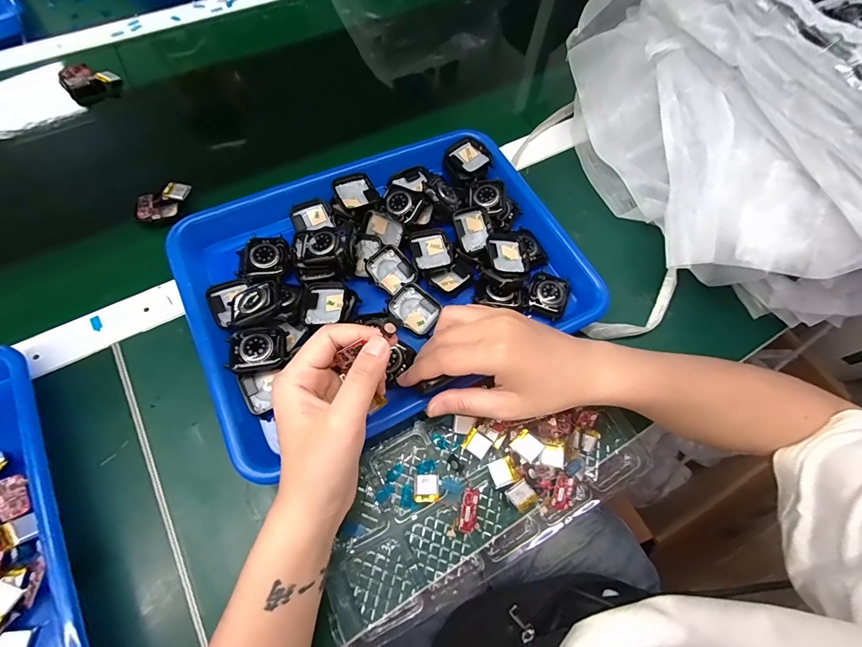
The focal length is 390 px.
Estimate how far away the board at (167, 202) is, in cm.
39.0
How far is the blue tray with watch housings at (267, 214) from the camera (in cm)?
34.9
